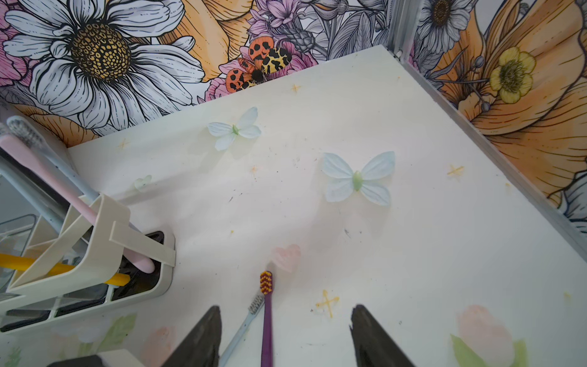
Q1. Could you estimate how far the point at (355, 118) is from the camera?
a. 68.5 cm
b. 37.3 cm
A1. b.

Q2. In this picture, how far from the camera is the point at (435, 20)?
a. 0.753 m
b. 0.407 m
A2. b.

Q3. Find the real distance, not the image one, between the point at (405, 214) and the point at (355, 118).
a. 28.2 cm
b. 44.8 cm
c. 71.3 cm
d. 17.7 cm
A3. d.

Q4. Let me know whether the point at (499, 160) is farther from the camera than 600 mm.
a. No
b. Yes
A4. a.

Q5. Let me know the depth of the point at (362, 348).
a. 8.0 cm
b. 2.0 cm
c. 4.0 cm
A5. a.

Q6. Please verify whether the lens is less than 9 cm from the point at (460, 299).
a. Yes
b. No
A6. b.

